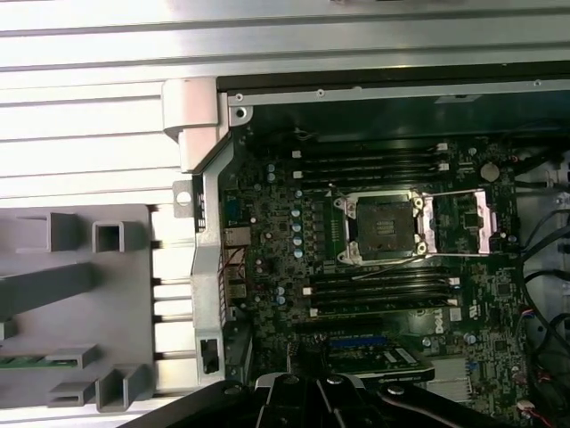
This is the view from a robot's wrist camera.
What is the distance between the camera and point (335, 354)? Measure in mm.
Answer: 331 mm
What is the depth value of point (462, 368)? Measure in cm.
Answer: 35.8 cm
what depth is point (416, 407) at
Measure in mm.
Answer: 91 mm
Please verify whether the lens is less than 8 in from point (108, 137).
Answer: no
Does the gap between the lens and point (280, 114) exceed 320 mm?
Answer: no
